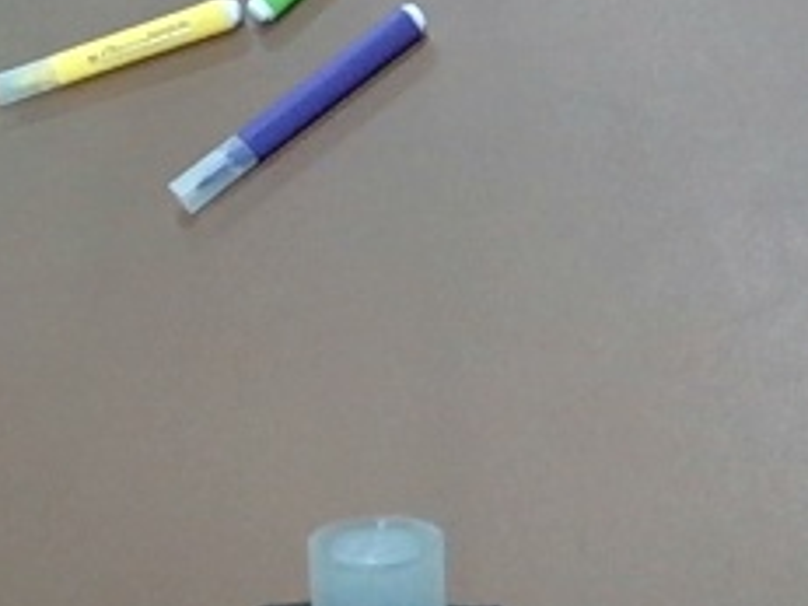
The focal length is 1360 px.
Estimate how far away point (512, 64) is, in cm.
56.0
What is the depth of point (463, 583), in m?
0.394
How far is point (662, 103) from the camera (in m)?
0.512
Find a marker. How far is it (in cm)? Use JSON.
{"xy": [397, 33], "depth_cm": 58.4}
